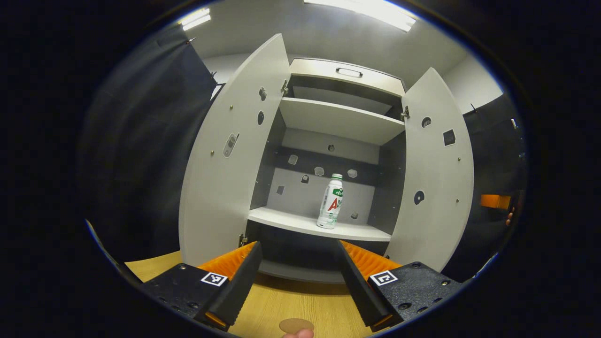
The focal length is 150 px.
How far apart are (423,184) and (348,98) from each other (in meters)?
0.514

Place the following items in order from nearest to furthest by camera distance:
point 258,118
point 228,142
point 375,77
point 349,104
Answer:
point 228,142 → point 258,118 → point 375,77 → point 349,104

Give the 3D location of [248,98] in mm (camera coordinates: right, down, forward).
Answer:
(-106, -172, 264)

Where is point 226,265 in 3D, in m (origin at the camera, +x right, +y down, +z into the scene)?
(-0.057, 0.083, 0.084)

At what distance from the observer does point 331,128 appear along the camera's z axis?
0.629 m

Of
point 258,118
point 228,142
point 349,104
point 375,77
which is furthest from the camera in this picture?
point 349,104

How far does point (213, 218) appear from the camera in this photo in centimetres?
23.9

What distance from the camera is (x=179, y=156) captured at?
0.706 m

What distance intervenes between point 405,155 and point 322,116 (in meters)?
0.347

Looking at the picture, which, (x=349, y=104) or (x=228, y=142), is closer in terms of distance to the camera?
(x=228, y=142)

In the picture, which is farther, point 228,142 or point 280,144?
point 280,144

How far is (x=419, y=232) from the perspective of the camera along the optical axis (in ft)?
0.822

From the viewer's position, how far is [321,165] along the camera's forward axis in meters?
0.683

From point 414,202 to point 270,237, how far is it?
59.7 cm

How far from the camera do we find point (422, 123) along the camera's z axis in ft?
1.039

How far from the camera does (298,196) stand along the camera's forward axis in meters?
0.671

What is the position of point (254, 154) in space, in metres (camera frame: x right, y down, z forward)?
(-0.117, -0.051, 0.373)

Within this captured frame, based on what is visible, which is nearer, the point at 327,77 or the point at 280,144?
the point at 327,77

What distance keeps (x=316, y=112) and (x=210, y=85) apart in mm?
967

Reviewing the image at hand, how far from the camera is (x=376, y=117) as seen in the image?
1.450 ft

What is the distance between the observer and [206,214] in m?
0.217

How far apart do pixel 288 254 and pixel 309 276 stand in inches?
6.46

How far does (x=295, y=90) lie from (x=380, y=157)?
1.781ft
